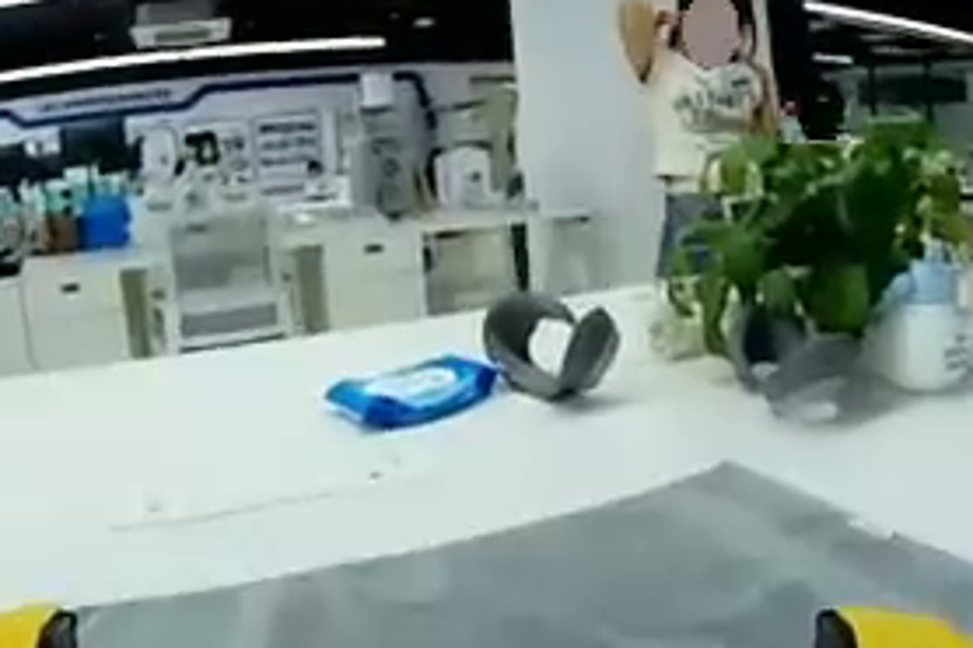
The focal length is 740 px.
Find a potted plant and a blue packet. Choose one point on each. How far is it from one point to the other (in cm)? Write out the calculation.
Potted plant: at (817, 225), depth: about 72.3 cm
Blue packet: at (411, 394), depth: about 78.9 cm
Gap across the image: about 46.5 cm
Depth gap = 78.9 - 72.3 = 6.6 cm
Distance = sqrt(gap across the image^2 + depth gap^2) = sqrt(46.5^2 + 6.6^2) = 47.0 cm
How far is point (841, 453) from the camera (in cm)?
58.5
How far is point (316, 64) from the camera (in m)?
6.05
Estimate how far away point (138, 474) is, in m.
0.64
